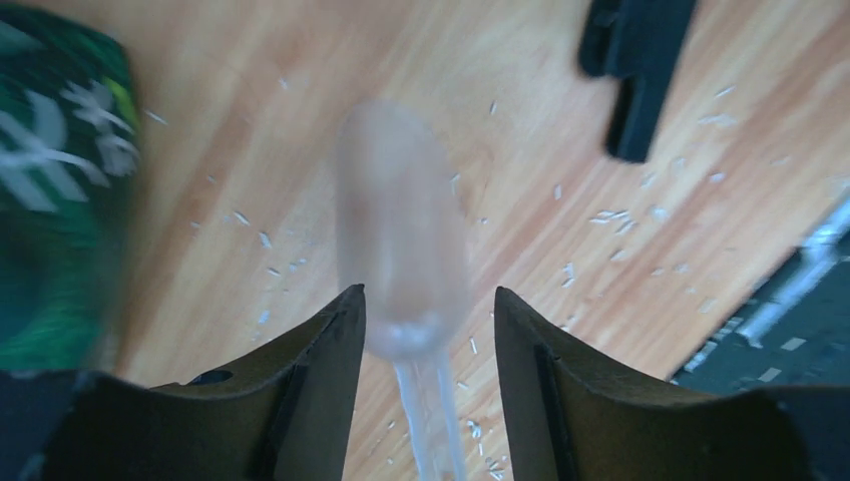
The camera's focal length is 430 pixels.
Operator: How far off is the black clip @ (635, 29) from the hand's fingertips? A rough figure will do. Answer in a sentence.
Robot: The separation between the fingertips and the black clip measures 138 millimetres.
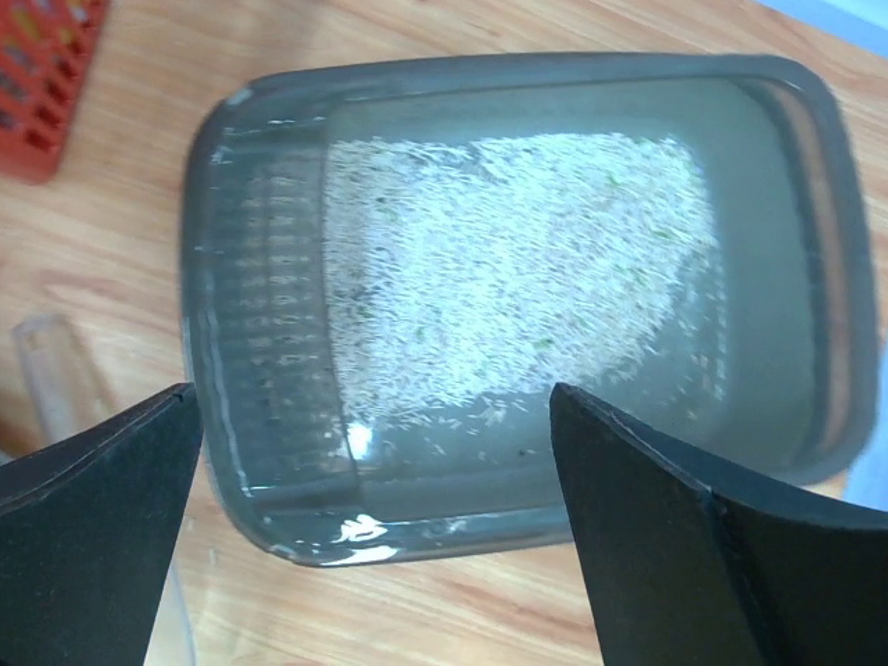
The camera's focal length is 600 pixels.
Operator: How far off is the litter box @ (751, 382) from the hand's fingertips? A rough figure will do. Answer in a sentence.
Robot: The separation between the fingertips and the litter box measures 334 millimetres.
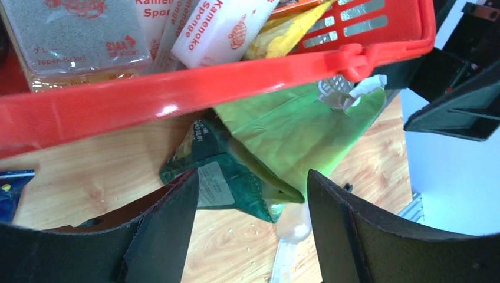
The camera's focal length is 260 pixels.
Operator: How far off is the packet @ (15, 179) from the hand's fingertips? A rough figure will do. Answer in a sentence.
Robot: The separation between the fingertips and the packet @ (15, 179) measures 209 millimetres.
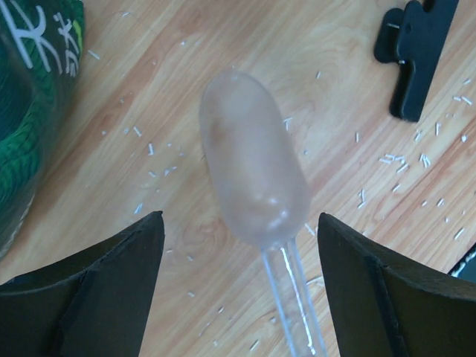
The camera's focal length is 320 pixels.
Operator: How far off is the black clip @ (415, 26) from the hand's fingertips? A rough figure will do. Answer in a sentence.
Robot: The separation between the fingertips and the black clip measures 172 millimetres.
